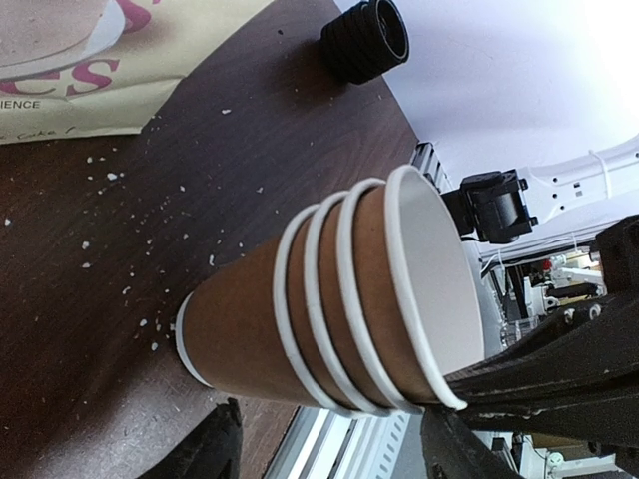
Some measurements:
1. For point (299, 273) and point (321, 125), whose distance to the camera is larger?
point (321, 125)
2. Guess how far point (150, 195) is from the lens. Use mm.
167
3. Depth to point (495, 132), please. Use mm.
540
4. Quick one: how much further out is point (376, 138) than point (319, 201), in mm?
127
5. Please estimate how far point (299, 273) lies from point (495, 132). Use mm.
585
6. how about point (399, 92), is it farther than 1000 mm from the camera
No
7. Report the point-to-point distance between point (321, 125) and point (376, 138). Use mm.
118
